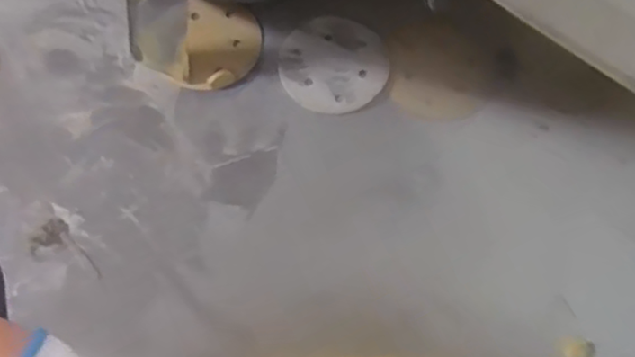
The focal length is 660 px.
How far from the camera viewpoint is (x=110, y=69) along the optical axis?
71.7cm

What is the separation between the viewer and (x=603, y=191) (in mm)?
664

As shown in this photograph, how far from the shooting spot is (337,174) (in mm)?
668

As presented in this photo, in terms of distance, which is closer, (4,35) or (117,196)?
(117,196)

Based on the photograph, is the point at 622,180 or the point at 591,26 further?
the point at 622,180

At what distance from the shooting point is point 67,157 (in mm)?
678

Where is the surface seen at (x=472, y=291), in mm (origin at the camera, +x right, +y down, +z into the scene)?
(148, 108, 620)

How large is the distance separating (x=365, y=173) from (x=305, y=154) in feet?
0.21

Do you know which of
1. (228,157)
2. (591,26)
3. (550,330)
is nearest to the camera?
(591,26)

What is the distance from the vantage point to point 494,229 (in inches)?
25.63

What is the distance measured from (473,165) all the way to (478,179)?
1.7 cm

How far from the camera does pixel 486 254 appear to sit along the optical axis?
63.8cm

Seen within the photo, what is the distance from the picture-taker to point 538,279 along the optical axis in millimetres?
632

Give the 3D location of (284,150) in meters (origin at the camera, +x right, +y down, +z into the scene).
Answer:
(-0.034, -0.028, 0.678)

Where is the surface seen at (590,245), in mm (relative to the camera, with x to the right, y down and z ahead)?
(270, 66, 644)

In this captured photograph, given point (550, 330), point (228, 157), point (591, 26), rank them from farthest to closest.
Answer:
point (228, 157) > point (550, 330) > point (591, 26)

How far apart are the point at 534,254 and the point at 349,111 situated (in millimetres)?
238

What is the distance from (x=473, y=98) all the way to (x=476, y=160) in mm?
71

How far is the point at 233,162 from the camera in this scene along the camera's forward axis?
0.68m

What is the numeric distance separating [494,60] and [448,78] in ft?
0.18

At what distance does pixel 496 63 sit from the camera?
28.17 inches

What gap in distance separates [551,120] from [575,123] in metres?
0.03
